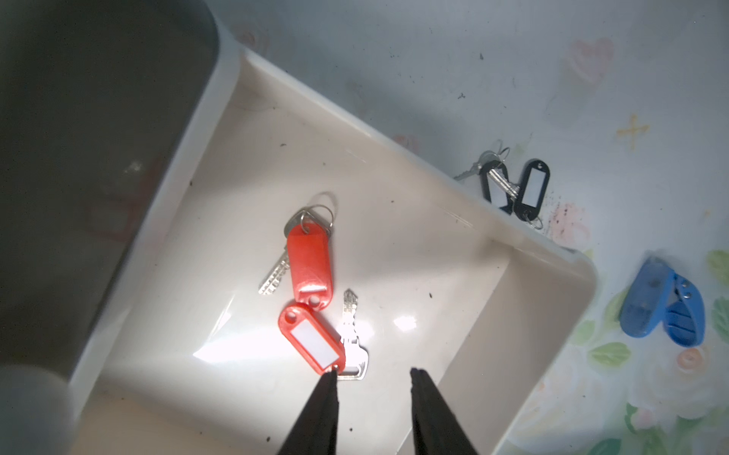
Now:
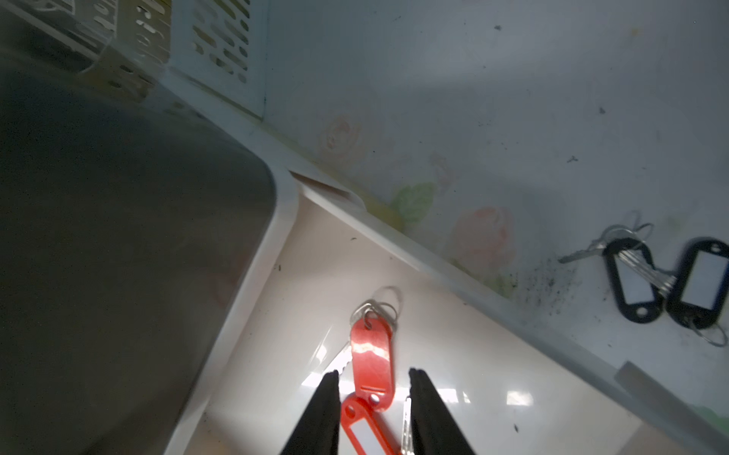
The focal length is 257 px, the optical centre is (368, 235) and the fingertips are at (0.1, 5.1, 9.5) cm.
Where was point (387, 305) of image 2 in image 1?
[324, 208]
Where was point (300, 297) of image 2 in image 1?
[221, 215]
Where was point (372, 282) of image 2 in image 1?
[306, 190]
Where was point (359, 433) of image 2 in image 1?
[300, 334]
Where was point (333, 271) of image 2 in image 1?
[262, 180]
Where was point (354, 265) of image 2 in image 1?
[286, 172]
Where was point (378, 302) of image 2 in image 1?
[314, 207]
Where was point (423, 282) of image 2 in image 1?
[360, 183]
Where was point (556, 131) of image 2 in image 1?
[451, 70]
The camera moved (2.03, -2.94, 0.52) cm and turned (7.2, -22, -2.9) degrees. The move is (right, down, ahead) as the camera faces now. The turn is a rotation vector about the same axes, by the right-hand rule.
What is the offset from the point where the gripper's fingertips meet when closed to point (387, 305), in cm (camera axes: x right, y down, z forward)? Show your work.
Same point in image 1: (324, 208)
Lens distortion: small, but non-square pixels can throw off triangulation
Depth by eye ≈ 13.9 cm
Right of the camera ≈ 1.1 cm
Down from the camera ≈ 3.5 cm
Offset = (right, down, depth) - fingertips = (1.1, 3.5, 13.9) - (0.1, 5.1, 9.5) = (1.0, -1.6, 4.4) cm
Between the fingers? no
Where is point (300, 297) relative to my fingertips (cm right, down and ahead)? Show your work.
Same point in image 1: (221, 215)
Lens distortion: small, but non-square pixels can throw off triangulation
Depth by eye ≈ 15.6 cm
Right of the camera ≈ -4.1 cm
Down from the camera ≈ 3.5 cm
Offset = (right, down, depth) - fingertips = (-4.1, 3.5, 15.6) - (0.1, 5.1, 9.5) = (-4.2, -1.6, 6.1) cm
Between the fingers? no
